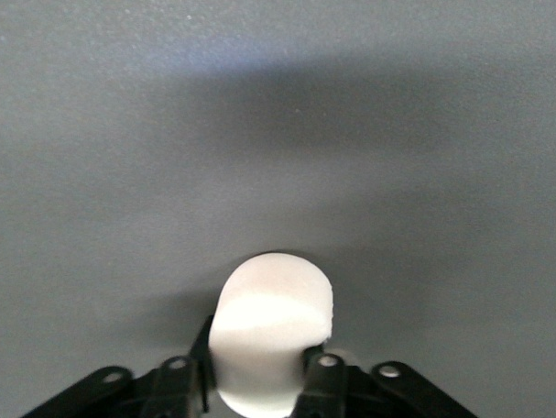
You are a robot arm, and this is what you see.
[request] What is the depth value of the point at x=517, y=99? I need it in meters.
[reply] 0.125
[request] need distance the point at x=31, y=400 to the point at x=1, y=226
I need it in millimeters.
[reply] 97
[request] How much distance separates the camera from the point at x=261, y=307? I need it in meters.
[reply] 0.124
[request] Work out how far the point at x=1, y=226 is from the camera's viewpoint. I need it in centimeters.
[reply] 14.2
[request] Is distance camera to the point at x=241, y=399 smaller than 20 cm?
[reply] yes
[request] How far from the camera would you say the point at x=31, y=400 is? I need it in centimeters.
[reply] 17.8
